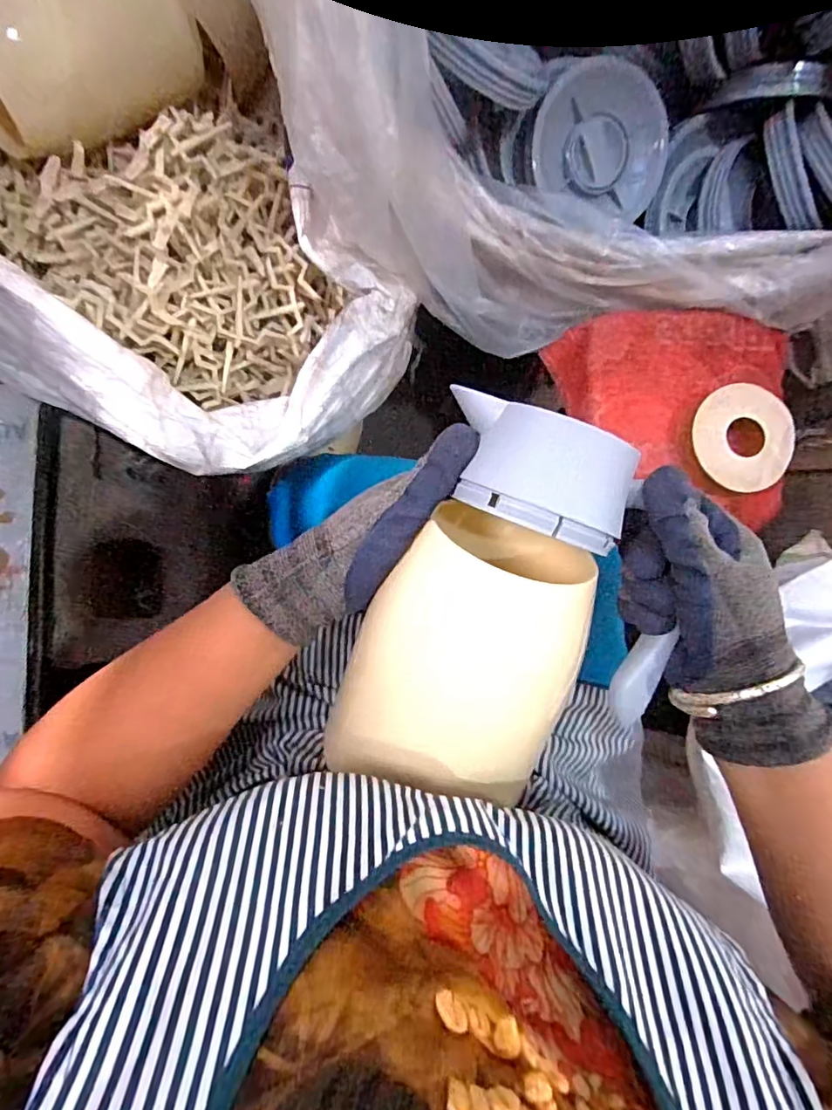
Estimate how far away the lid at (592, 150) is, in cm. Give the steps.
Edge pixels: (624, 58), (625, 222)
Actual span ~ 15.3 cm
Span in the image = sqrt((625 - 624)**2 + (222 - 58)**2) = 164 px
Focal length ~ 530 px
Distance from the camera = focal length * actual span / span in the image = 530 * 15.3 / 164 = 49.4 cm
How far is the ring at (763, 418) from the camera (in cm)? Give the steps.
Edge pixels: (743, 383), (743, 495)
Actual span ~ 10.2 cm
Span in the image = 495 - 383 = 112 px
Distance from the camera = focal length * actual span / span in the image = 530 * 10.2 / 112 = 48.3 cm
